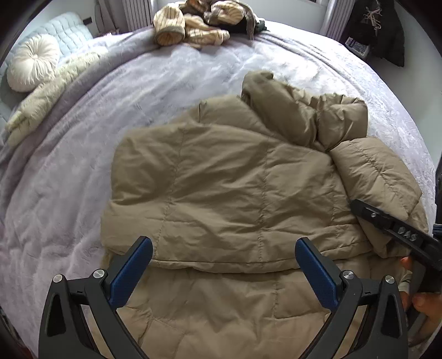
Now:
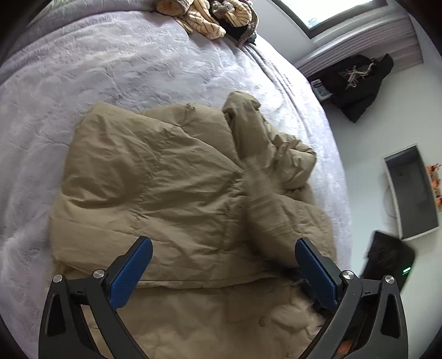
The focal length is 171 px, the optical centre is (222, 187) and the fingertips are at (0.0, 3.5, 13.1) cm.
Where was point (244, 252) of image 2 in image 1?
[293, 226]
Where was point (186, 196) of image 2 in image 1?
[210, 177]
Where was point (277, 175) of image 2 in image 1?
[325, 136]
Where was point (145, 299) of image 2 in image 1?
[175, 282]
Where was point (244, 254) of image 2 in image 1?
[294, 229]
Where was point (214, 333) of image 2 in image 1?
[252, 328]
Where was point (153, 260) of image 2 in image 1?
[178, 240]
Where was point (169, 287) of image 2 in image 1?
[200, 270]
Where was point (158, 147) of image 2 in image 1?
[177, 144]
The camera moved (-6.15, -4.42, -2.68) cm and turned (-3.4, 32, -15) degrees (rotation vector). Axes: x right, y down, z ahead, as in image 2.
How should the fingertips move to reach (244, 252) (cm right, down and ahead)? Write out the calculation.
In image 1: (293, 226)
Lens distortion: small
With the camera's turn undone = (293, 226) rotated by (3.4, -32, 15) degrees = (184, 217)
Shift in x = 184 − 244 = -60 px
Pixels from centre = 184 − 222 = -38 px
Depth = (focal length × move right − pixels from centre × move ahead) / shift = (171 × (-6.15) − (-38) × (-2.68)) / (-60) = (-1051.65 − 101.84) / (-60) = -1153.49 / (-60) = 19.2 cm
Right of the camera ≈ 2.5 cm
Down from the camera ≈ 7.7 cm
From the fingertips = (right, down, depth) − fingertips = (2.5, 7.7, 19.2) − (0.0, 3.5, 13.1) = (2.5, 4.2, 6.1) cm
Is that point where the fingertips would close? no
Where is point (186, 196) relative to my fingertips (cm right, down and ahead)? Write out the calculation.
In image 1: (210, 177)
Lens distortion: small
With the camera's turn undone = (210, 177) rotated by (3.4, -32, 15) degrees = (104, 145)
Shift in x = 104 − 186 = -82 px
Pixels from centre = 104 − 222 = -118 px
Depth = (focal length × move right − pixels from centre × move ahead) / shift = (171 × (-6.15) − (-118) × (-2.68)) / (-82) = (-1051.65 − 316.24) / (-82) = -1367.89 / (-82) = 16.7 cm
Right of the camera ≈ -3.7 cm
Down from the camera ≈ 0.9 cm
From the fingertips = (right, down, depth) − fingertips = (-3.7, 0.9, 16.7) − (0.0, 3.5, 13.1) = (-3.7, -2.6, 3.6) cm
Is that point where the fingertips would close? no
